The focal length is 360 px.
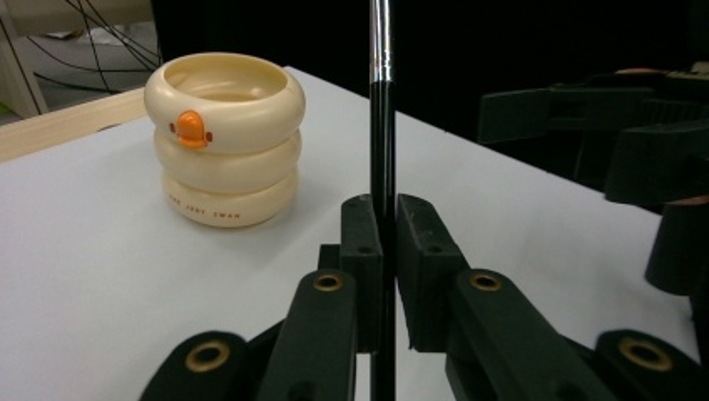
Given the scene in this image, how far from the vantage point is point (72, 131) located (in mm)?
365

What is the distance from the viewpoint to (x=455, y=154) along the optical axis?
41.4 cm

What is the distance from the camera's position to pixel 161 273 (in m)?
0.233

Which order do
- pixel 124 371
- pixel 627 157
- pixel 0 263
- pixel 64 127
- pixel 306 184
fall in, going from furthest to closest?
pixel 64 127 → pixel 306 184 → pixel 0 263 → pixel 124 371 → pixel 627 157

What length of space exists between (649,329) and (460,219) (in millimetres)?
159

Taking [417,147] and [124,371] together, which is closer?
[124,371]

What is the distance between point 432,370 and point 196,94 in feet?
0.824

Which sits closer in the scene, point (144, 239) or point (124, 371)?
point (124, 371)

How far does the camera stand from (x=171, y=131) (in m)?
0.213

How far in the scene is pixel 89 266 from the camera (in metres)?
0.227

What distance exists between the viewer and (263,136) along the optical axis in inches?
8.93

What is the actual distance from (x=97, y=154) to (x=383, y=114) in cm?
31.5

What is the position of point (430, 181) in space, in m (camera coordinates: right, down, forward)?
(0.076, -0.020, 0.365)

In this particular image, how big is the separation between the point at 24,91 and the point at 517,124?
6.047 feet

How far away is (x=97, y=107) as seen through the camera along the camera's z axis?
1.330ft

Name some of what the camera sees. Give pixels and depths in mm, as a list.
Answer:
- cup (226,137): 214 mm
- brush (382,126): 92 mm

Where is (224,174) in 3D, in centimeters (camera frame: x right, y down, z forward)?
(-8.3, -1.7, 23.3)

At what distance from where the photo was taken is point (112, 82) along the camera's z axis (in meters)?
1.772
